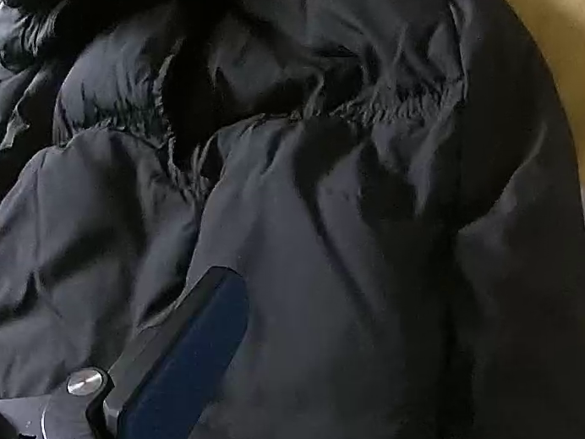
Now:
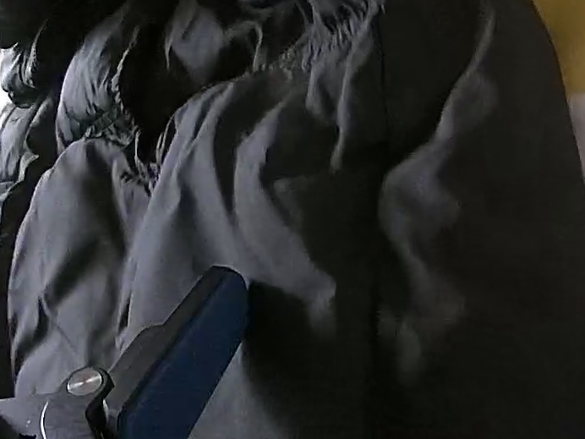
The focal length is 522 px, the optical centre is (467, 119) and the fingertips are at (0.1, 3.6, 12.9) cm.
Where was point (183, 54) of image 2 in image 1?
[232, 77]
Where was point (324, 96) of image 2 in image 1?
[397, 156]
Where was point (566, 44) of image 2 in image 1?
[581, 144]
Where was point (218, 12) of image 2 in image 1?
[273, 47]
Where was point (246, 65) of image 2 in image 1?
[297, 104]
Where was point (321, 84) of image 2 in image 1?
[394, 145]
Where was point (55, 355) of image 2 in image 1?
[46, 333]
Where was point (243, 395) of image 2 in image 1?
[329, 390]
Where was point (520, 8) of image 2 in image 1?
[557, 113]
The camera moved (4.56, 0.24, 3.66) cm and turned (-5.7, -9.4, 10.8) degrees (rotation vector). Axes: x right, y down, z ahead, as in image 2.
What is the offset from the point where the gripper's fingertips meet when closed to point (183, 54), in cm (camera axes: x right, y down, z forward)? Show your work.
Match in image 1: (232, 77)
Lens distortion: too large to triangulate
Estimated depth ≈ 19.7 cm
Right of the camera ≈ -12.1 cm
Down from the camera ≈ -2.8 cm
Offset = (right, down, depth) − fingertips = (-12.1, -2.8, 19.7) − (0.1, 3.6, 12.9) = (-12.2, -6.4, 6.8) cm
Between the fingers? no
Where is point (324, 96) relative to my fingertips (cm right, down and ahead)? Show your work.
Match in image 1: (397, 156)
Lens distortion: small
Without the rotation = (397, 156) rotated by (5.7, 9.4, -10.8) degrees = (486, 108)
Parallax in x = 486 − 324 = 162 px
Pixels from centre = 486 − 467 = 19 px
Depth = (focal length × move right − pixels from centre × move ahead) ÷ parallax = (522 × 4.56 − 19 × 3.66) ÷ 162 = (2380.32 − 69.54) ÷ 162 = 2310.78 ÷ 162 = 14.3 cm
Right of the camera = (x − centre x) × depth ÷ focal length = (324 − 467) × 14.3 ÷ 522 = -3.9 cm
Down from the camera = (y − centre y) × depth ÷ focal length = (96 − 119) × 14.3 ÷ 522 = -0.6 cm
Offset = (right, down, depth) − fingertips = (-3.9, -0.6, 14.3) − (0.1, 3.6, 12.9) = (-4.0, -4.2, 1.4) cm
Between the fingers? no
